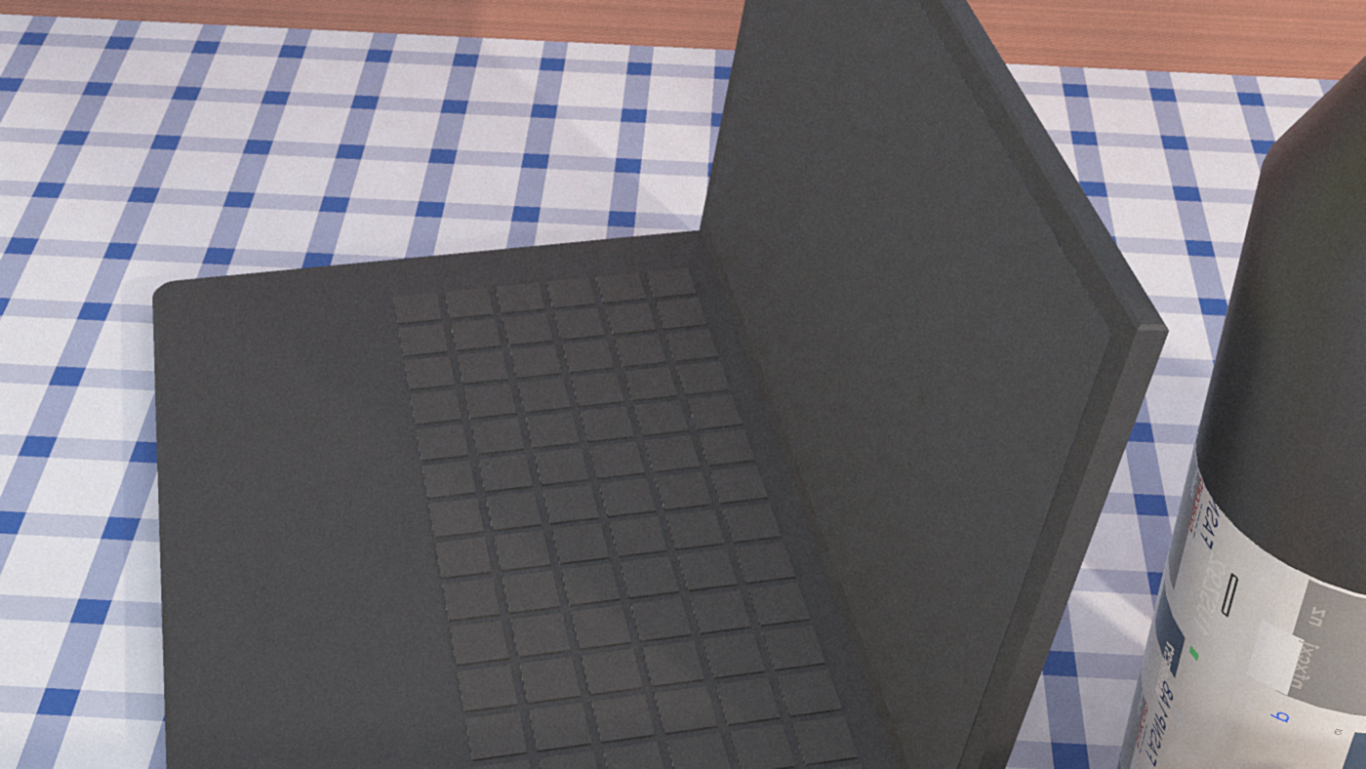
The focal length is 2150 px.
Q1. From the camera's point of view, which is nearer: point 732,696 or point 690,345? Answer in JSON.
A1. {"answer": "point 732,696"}

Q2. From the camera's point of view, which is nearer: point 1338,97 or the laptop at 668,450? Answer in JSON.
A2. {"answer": "point 1338,97"}

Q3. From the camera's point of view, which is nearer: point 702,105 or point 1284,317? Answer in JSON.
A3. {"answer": "point 1284,317"}

